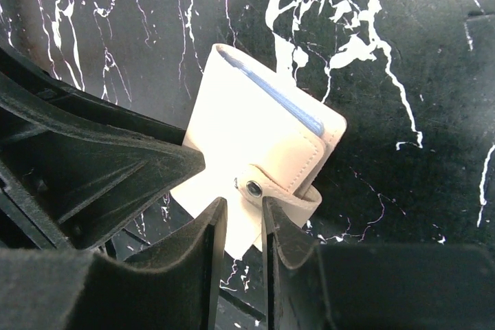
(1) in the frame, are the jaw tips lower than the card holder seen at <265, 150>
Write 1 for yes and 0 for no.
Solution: 1
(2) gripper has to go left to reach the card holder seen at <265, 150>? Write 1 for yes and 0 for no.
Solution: 0
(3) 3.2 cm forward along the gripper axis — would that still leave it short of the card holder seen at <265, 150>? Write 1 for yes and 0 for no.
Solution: 0
